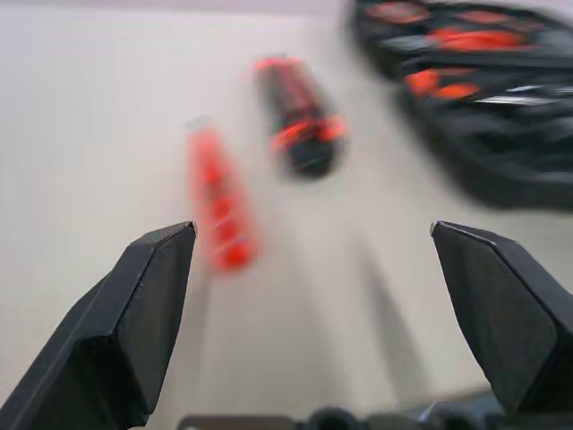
the spot at pixel (293, 67) camera distance (cm): 24.6
more distant: the spot at pixel (393, 50) or the spot at pixel (529, 308): spot at pixel (393, 50)
less depth (the spot at pixel (491, 314) vs the spot at pixel (287, 279)): spot at pixel (491, 314)
estimated 3D distance, the spot at pixel (393, 50) to the spot at pixel (529, 308) (cm): 25.4
